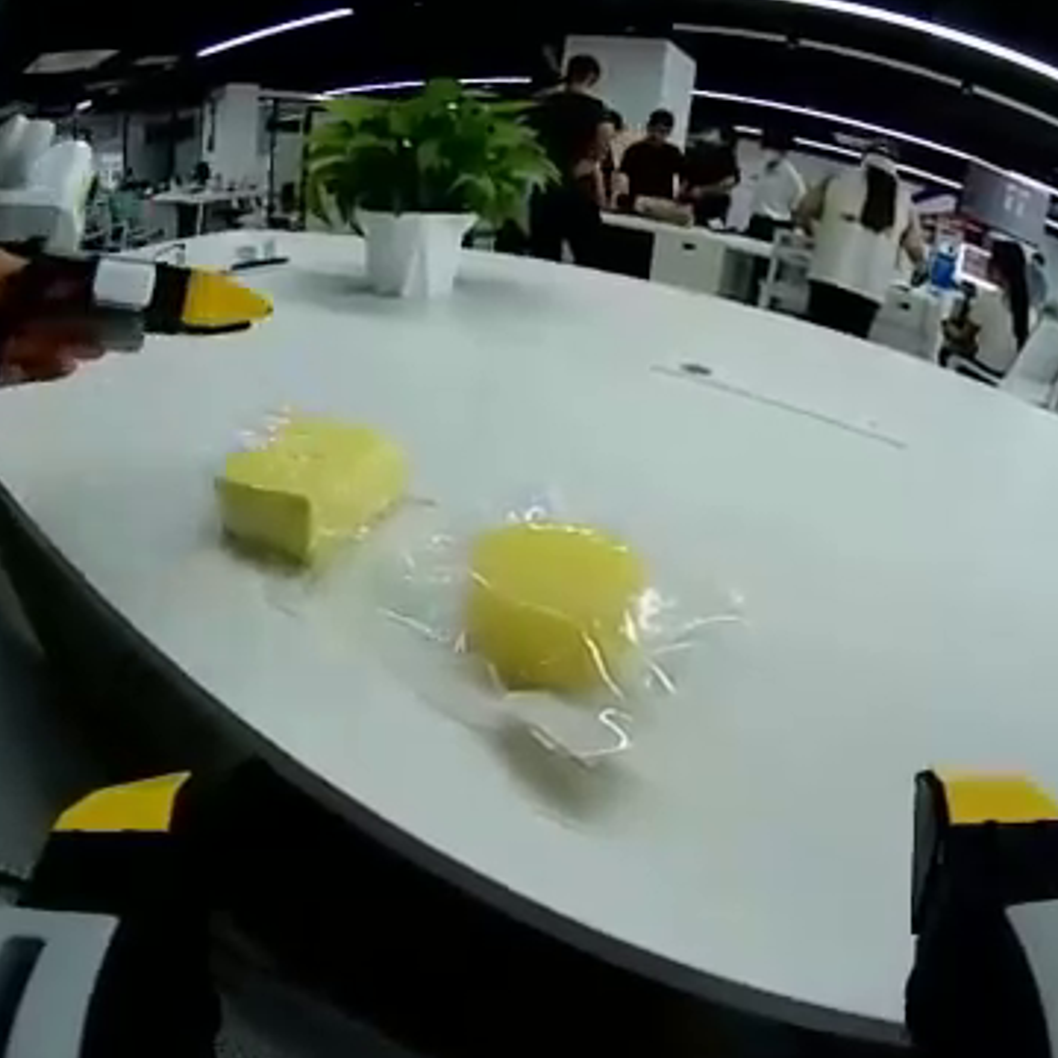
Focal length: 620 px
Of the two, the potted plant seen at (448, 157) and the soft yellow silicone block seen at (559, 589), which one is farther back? the potted plant
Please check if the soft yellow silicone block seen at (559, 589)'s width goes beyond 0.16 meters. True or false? false
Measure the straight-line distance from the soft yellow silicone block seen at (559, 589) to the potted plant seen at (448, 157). ~71.2 centimeters
